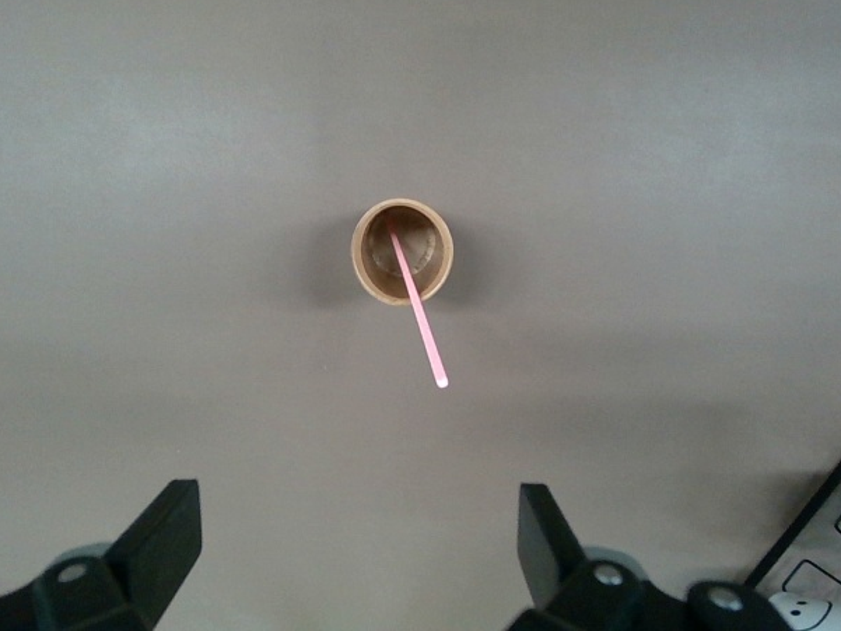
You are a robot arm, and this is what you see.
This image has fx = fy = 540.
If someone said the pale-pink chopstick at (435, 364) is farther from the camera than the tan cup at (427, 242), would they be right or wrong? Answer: wrong
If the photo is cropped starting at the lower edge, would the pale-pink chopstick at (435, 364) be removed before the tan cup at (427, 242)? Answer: yes
